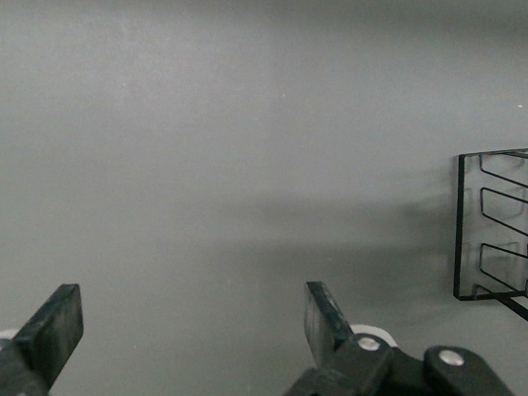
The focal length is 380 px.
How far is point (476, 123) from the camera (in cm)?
55.6
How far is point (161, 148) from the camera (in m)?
0.56
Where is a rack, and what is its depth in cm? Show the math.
Pixel: (492, 253)
Edges: (491, 151), (491, 298)
Apparent size = 298 − 151 = 147 px
True size ≈ 22.6 cm
Distance = focal length × true size ÷ apparent size = 380 × 22.6 ÷ 147 = 58.4 cm
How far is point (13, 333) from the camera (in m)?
0.60
